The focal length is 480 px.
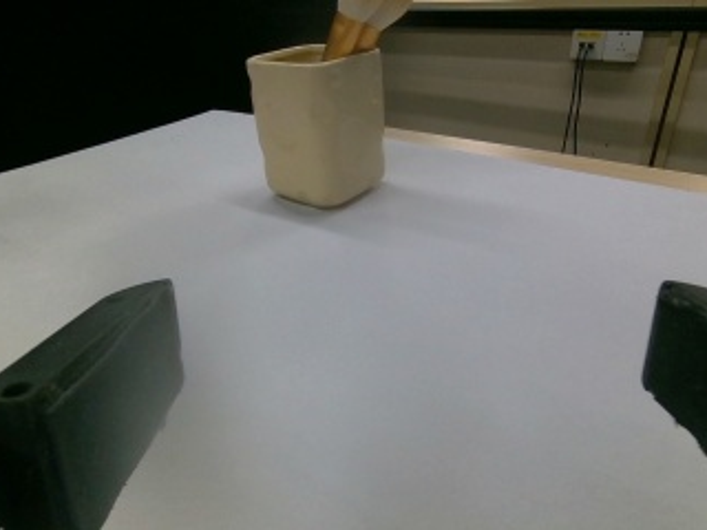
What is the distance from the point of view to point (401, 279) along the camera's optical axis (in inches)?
11.28

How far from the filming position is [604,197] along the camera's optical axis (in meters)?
0.361

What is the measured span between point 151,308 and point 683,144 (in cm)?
154.4

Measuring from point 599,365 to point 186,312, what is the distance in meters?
0.216

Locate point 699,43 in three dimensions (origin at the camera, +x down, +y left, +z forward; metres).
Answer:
(-0.550, -0.856, 1.152)

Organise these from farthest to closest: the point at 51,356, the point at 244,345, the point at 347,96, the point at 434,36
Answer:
the point at 434,36 > the point at 347,96 > the point at 244,345 > the point at 51,356

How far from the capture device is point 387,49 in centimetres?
164.6

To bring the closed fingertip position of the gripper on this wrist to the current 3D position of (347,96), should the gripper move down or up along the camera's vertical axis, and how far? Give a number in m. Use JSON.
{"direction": "up", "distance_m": 0.126}

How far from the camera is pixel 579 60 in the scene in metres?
1.307

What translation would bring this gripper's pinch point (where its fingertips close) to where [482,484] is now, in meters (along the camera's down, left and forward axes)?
(0.073, -0.034, 0.059)

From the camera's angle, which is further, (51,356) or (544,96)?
(544,96)

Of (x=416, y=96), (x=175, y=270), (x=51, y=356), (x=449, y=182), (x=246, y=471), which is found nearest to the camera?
(x=51, y=356)

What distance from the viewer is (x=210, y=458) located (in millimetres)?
190

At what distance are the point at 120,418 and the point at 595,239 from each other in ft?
1.016

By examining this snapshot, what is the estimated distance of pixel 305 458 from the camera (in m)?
0.187

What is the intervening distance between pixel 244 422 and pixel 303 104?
0.219 metres

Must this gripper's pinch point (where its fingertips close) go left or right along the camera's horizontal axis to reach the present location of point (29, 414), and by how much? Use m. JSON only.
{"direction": "left", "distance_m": 0.049}

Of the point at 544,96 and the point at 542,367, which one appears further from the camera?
the point at 544,96

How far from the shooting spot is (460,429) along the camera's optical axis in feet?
0.629

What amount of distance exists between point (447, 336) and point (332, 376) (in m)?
0.061

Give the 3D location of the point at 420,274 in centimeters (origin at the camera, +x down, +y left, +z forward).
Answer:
(0.6, -4.1, 29.0)

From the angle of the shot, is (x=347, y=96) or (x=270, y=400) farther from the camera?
(x=347, y=96)

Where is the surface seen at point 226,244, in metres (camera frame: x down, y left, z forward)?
(-0.015, 0.090, 0.343)

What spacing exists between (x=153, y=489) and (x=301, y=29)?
1.468 metres

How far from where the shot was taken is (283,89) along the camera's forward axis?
33.6 cm

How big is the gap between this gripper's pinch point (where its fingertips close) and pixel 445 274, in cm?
18.1

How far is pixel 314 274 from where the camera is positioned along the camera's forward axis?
29.9cm
